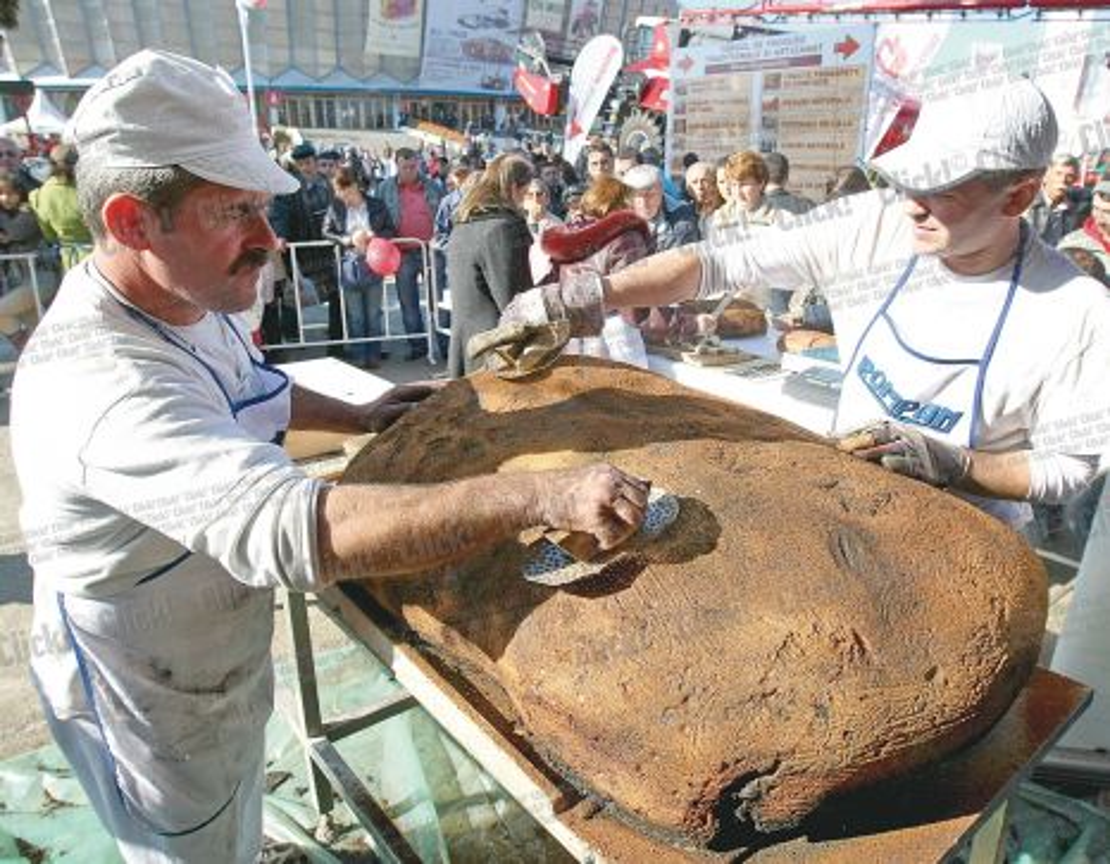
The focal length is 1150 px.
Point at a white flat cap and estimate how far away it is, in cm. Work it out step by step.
Position in the image: (175, 124)
Opposite edges: (84, 96), (298, 184)
Size in the image = sqrt((298 - 84)^2 + (184 - 96)^2) = 231 px
Physical size ≈ 28.5 cm
Distance from the camera = focal length * physical size / size in the image = 1150 * 28.5 / 231 = 141.9 cm
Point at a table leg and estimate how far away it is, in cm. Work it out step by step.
Position in the image: (308, 696)
Opposite edges: (294, 591), (322, 815)
Size in the image = sqrt((322 - 294)^2 + (815 - 591)^2) = 226 px
Physical size ≈ 44.5 cm
Distance from the camera = focal length * physical size / size in the image = 1150 * 44.5 / 226 = 226.4 cm
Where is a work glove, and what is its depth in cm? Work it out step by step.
Position in the image: (541, 324)
Opposite edges: (470, 358), (601, 286)
Size in the image = sqrt((601 - 470)^2 + (358 - 286)^2) = 149 px
Physical size ≈ 24.5 cm
Distance from the camera = focal length * physical size / size in the image = 1150 * 24.5 / 149 = 189.1 cm
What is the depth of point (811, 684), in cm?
130.3
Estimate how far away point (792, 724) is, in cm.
128.6
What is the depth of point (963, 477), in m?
1.714
